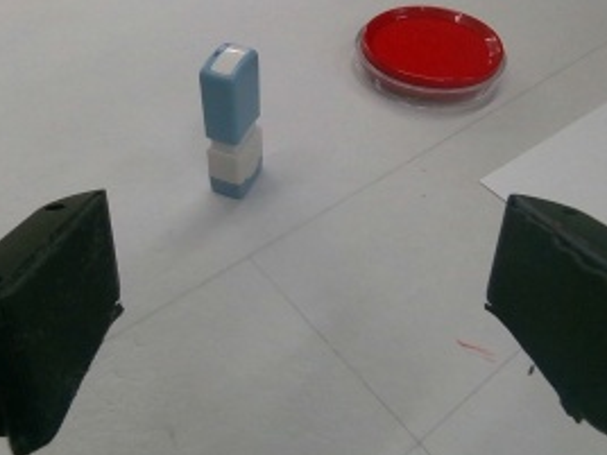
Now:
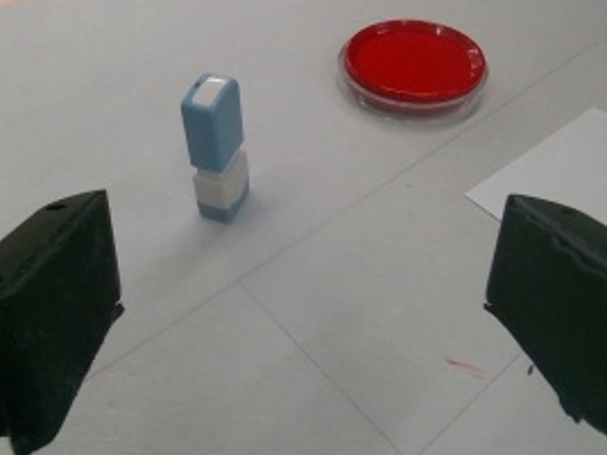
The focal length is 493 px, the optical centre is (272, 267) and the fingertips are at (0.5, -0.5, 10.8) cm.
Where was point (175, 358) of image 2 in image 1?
[183, 330]
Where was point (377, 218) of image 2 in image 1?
[390, 200]
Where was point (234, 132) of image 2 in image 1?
[252, 104]
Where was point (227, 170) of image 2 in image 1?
[242, 144]
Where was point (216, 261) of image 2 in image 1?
[226, 236]
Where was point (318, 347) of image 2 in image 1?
[328, 325]
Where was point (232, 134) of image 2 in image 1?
[249, 106]
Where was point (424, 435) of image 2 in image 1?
[434, 415]
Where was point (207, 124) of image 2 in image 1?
[225, 94]
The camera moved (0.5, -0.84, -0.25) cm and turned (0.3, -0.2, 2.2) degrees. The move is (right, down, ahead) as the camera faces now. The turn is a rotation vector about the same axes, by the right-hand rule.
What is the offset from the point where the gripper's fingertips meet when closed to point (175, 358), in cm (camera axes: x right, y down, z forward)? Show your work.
In image 1: (183, 330)
Lens distortion: small
Corrected for the turn = (183, 330) rotated by (-0.3, 0.2, -2.2) degrees = (187, 336)
Disparity in y = 336 − 358 = -22 px
Pixels from centre = 336 − 267 = 69 px
Depth = (focal length × move down − pixels from centre × move ahead) / disparity = (493 × (-0.84) − 69 × (-0.25)) / (-22) = (-414.12 − (-17.25)) / (-22) = -396.87 / (-22) = 18.0 cm
Right of the camera = (x − centre x) × depth / focal length = (175 − 272) × 18.0 / 493 = -3.5 cm
Down from the camera = (y − centre y) × depth / focal length = (358 − 267) × 18.0 / 493 = 3.3 cm
Offset = (right, down, depth) − fingertips = (-3.5, 3.3, 18.0) − (0.5, -0.5, 10.8) = (-4.0, 3.8, 7.2) cm
Is that point where the fingertips would close? no
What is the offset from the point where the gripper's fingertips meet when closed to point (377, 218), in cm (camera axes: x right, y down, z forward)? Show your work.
In image 1: (390, 200)
Lens distortion: small
Corrected for the turn = (390, 200) rotated by (-0.3, 0.2, -2.2) degrees = (389, 198)
Disparity in y = 198 − 218 = -20 px
Pixels from centre = 198 − 267 = -69 px
Depth = (focal length × move down − pixels from centre × move ahead) / disparity = (493 × (-0.84) − (-69) × (-0.25)) / (-20) = (-414.12 − 17.25) / (-20) = -431.37 / (-20) = 21.6 cm
Right of the camera = (x − centre x) × depth / focal length = (377 − 272) × 21.6 / 493 = 4.6 cm
Down from the camera = (y − centre y) × depth / focal length = (218 − 267) × 21.6 / 493 = -2.1 cm
Offset = (right, down, depth) − fingertips = (4.6, -2.1, 21.6) − (0.5, -0.5, 10.8) = (4.1, -1.6, 10.8) cm
Is that point where the fingertips would close? no
